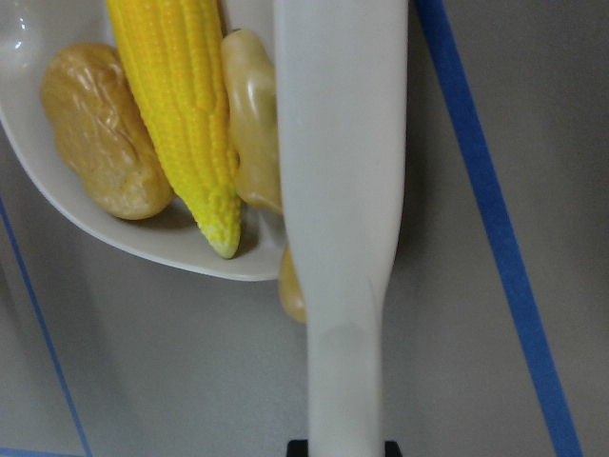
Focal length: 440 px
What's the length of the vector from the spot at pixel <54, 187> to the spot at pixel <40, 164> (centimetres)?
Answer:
1.6
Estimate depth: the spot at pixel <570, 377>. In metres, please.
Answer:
0.168
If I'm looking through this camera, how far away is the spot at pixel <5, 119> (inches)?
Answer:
9.0
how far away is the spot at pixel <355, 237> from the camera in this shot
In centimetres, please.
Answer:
11.6
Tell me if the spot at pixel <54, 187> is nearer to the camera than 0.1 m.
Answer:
No
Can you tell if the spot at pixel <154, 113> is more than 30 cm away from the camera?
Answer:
No
